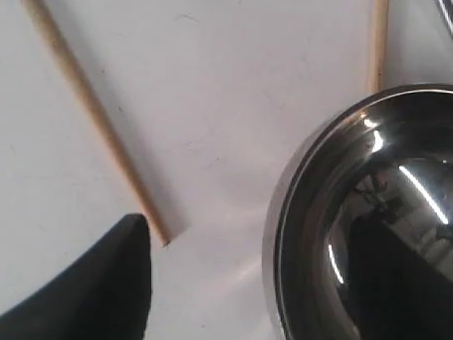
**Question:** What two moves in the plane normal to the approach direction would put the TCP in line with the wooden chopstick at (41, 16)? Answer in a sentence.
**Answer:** Lining up the fingers on the wooden chopstick at (41, 16) means moving them 0.087 metres left and 0.039 metres up.

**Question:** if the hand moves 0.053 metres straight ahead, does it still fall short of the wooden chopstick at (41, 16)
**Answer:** yes

